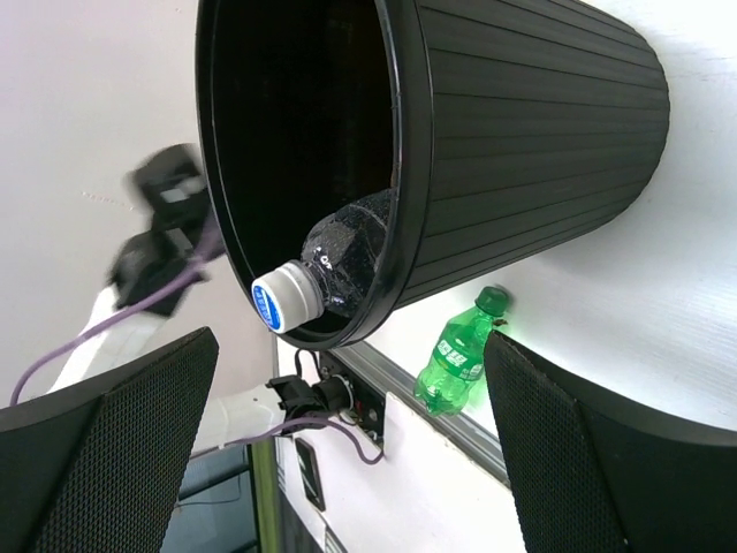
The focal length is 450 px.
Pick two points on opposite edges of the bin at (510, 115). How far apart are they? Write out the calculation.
Real size ≈ 32.5 cm
Edge pixels: (207, 174), (651, 174)
Size in pixels = 651 - 207 = 444 px
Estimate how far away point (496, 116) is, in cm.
18.7
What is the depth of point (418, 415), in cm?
63.8
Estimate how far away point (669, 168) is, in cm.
32.4
